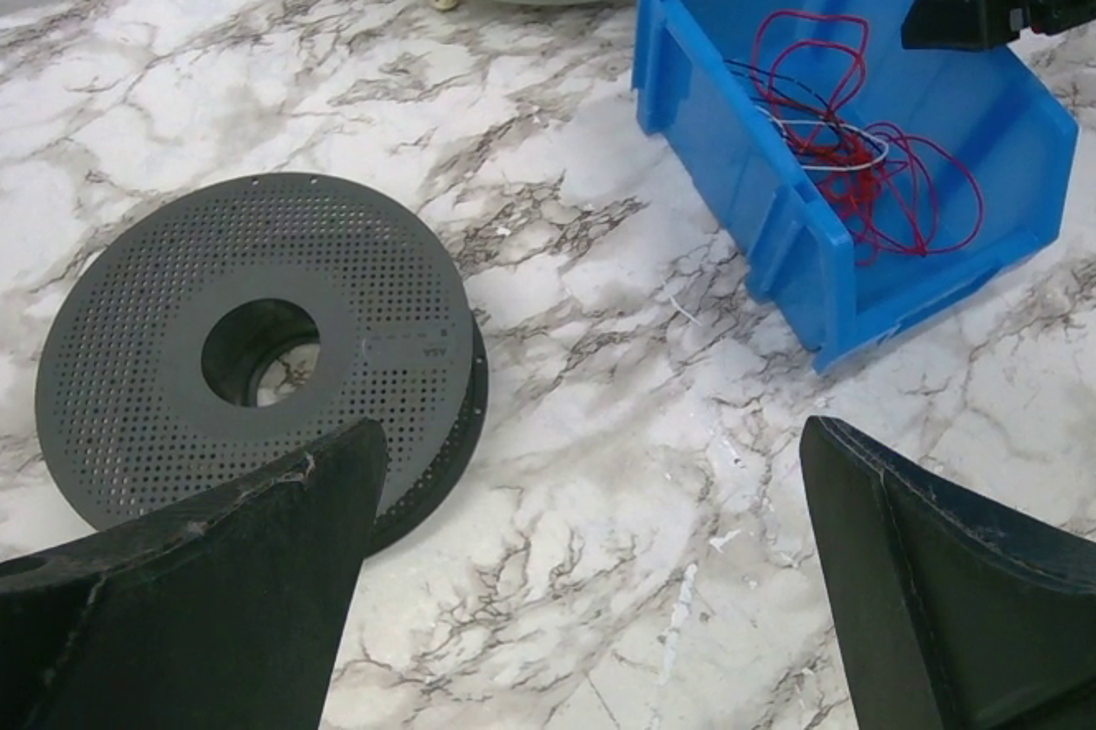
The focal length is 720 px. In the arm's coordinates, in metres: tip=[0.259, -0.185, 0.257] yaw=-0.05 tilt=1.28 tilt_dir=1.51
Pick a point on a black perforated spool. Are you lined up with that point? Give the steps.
Black perforated spool: at (282, 261)
Where the gripper would land if lowered vertically: (589, 566)
Gap right in the image: about -0.156 m
Gap up in the image: about 0.137 m
Image right, in the arm's axes = (cos(yaw), sin(yaw)) = (cos(-0.05), sin(-0.05)) = (0.999, -0.050)
Image up, in the arm's axes = (-sin(yaw), cos(yaw)) = (0.050, 0.999)
Move = gap right * image right + gap up * image up = -0.156 * (0.999, -0.050) + 0.137 * (0.050, 0.999) = (-0.149, 0.145) m
Goal = tip + move = (0.259, -0.185) + (-0.149, 0.145) = (0.110, -0.040) m
Length of the move = sqrt((-0.149)^2 + 0.145^2) = 0.208 m
Lined up (within 0.02 m)? 0.208 >= 0.02, so no
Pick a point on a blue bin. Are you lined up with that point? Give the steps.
Blue bin: at (966, 99)
Where the gripper would land if lowered vertically: (589, 566)
Gap right in the image: about 0.204 m
Gap up in the image: about 0.241 m
Image right, in the arm's axes = (cos(yaw), sin(yaw)) = (cos(-0.05), sin(-0.05)) = (0.999, -0.050)
Image up, in the arm's axes = (-sin(yaw), cos(yaw)) = (0.050, 0.999)
Move = gap right * image right + gap up * image up = 0.204 * (0.999, -0.050) + 0.241 * (0.050, 0.999) = (0.216, 0.231) m
Goal = tip + move = (0.259, -0.185) + (0.216, 0.231) = (0.475, 0.046) m
Length of the move = sqrt(0.216^2 + 0.231^2) = 0.316 m
Lined up (within 0.02 m)? 0.316 >= 0.02, so no
